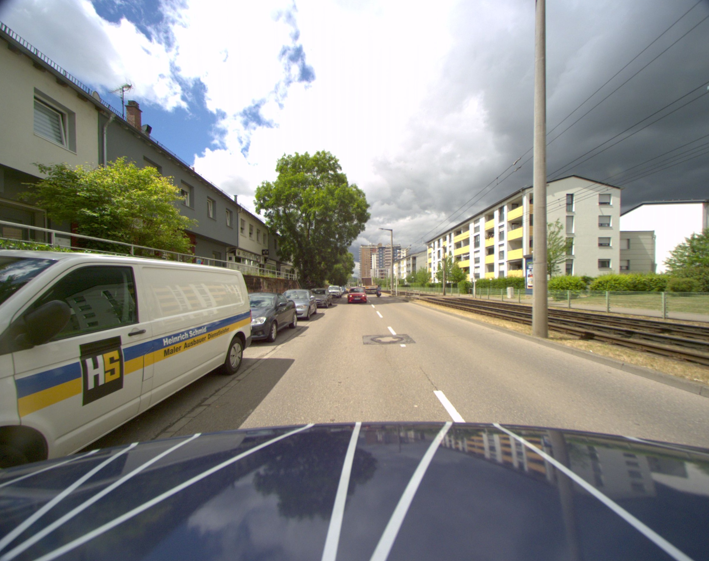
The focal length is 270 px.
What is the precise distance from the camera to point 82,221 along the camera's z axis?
5725mm

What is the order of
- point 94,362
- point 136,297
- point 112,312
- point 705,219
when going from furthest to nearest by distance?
1. point 705,219
2. point 136,297
3. point 112,312
4. point 94,362

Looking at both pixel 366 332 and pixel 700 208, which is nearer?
pixel 366 332

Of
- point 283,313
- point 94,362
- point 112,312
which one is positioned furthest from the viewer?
point 283,313

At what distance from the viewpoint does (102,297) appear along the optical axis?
2.69 metres

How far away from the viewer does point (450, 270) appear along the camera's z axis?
52742 millimetres

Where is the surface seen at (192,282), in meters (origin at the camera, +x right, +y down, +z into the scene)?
(-2.34, 0.04, 3.89)

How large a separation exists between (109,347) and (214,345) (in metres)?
1.75

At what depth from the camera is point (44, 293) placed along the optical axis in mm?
2070

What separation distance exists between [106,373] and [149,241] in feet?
19.3

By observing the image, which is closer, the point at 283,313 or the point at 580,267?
the point at 283,313

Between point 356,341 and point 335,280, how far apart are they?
2030 inches

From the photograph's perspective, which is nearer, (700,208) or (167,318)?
(167,318)

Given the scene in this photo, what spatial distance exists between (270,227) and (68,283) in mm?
24572

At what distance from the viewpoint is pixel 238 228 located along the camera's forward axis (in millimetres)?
20576

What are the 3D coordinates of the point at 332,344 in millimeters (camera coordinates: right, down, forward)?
(-644, 1879, 7768)

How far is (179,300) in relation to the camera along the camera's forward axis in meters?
3.54

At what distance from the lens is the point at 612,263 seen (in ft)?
109

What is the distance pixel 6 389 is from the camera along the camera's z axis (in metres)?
1.74

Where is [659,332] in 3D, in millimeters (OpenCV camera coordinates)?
(11294, 1921, 9678)

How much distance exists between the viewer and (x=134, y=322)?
9.11 ft

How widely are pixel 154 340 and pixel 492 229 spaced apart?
1881 inches

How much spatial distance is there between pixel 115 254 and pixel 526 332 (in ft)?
40.0
